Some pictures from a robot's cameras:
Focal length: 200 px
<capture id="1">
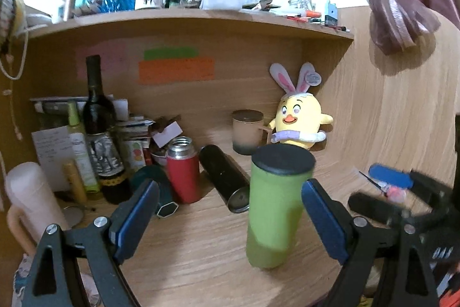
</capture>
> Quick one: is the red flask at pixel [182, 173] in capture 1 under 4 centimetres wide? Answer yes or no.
No.
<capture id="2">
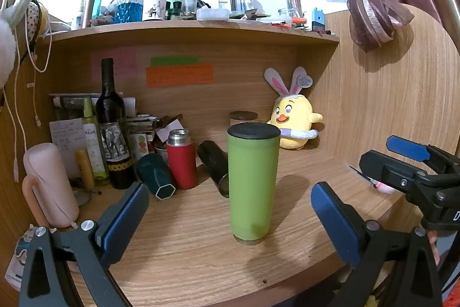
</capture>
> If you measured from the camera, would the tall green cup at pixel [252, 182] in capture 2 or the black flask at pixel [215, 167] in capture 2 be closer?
The tall green cup.
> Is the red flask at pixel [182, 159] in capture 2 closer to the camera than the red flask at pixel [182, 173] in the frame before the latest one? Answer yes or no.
No.
